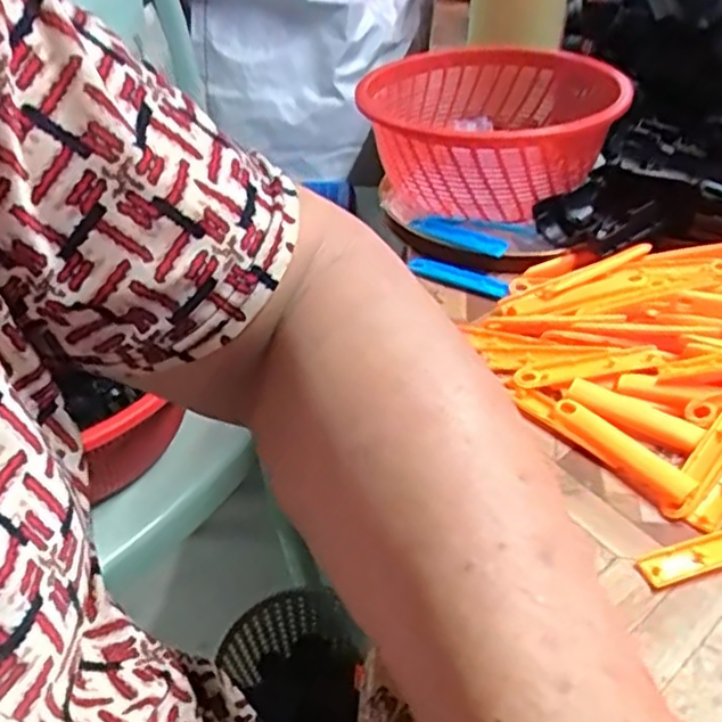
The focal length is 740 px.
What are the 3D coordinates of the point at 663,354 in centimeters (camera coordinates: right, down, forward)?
(15.5, -0.3, 38.2)

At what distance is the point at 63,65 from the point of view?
202 millimetres

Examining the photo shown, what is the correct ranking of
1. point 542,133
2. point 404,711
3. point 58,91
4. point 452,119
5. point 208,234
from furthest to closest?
point 452,119
point 542,133
point 404,711
point 208,234
point 58,91

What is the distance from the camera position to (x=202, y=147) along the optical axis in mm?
235

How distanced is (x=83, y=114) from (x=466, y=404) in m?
0.135

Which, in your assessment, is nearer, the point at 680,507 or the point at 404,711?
the point at 404,711

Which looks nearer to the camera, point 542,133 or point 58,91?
point 58,91

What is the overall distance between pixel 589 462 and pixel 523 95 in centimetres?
35.1

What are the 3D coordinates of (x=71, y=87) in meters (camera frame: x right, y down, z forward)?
(-0.079, -0.075, 0.203)

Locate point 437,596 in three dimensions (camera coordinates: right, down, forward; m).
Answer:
(0.019, 0.057, 0.179)

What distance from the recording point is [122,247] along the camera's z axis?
21.7cm

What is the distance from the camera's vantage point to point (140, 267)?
0.222 meters

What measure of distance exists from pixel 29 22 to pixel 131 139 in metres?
0.039

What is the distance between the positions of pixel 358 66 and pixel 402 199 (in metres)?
0.712

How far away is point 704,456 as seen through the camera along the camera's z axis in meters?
0.334

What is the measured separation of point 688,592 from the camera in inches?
11.53

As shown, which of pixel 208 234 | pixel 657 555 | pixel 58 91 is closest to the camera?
pixel 58 91

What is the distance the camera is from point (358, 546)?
0.702 feet

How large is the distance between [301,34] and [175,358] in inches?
40.94

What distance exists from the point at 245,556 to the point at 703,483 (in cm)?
82.3

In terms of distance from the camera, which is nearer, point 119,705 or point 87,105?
point 87,105

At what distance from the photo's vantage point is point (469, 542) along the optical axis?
184 mm

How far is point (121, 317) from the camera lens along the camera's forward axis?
0.750ft
